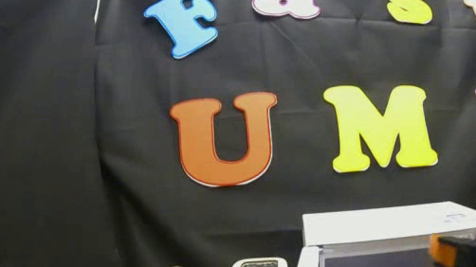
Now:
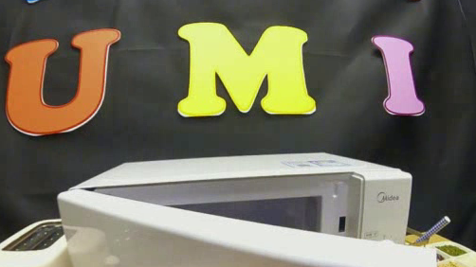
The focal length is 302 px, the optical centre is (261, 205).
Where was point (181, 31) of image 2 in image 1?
[326, 95]
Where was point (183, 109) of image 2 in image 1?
[337, 165]
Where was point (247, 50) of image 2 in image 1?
[381, 111]
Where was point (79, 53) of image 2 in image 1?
[242, 114]
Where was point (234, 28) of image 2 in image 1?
[367, 90]
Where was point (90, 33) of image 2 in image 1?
[249, 96]
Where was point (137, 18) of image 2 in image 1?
[287, 81]
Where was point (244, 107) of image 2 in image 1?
[383, 162]
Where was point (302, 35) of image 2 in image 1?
[421, 93]
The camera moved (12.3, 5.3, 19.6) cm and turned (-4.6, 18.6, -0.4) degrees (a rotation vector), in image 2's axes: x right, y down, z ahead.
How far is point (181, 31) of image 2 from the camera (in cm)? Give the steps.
Same point in image 1: (326, 95)
Lens distortion: too large to triangulate
Depth by eye ~ 60.8 cm
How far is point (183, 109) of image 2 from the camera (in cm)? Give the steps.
Same point in image 1: (337, 165)
Lens distortion: too large to triangulate
Depth by eye ~ 65.3 cm
